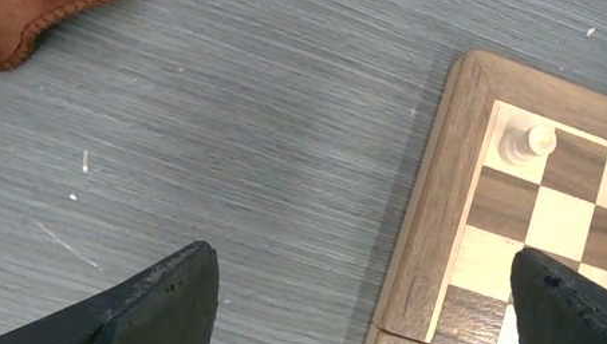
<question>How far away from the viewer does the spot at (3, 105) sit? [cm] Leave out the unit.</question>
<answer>29.1</answer>
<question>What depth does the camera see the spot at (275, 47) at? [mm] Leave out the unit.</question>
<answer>299</answer>
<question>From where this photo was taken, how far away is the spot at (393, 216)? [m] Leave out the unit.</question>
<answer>0.292</answer>
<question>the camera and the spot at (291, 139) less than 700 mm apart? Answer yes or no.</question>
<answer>Yes</answer>
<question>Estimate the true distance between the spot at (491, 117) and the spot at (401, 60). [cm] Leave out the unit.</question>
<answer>5.7</answer>
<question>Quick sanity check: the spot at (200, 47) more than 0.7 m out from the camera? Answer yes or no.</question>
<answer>No</answer>
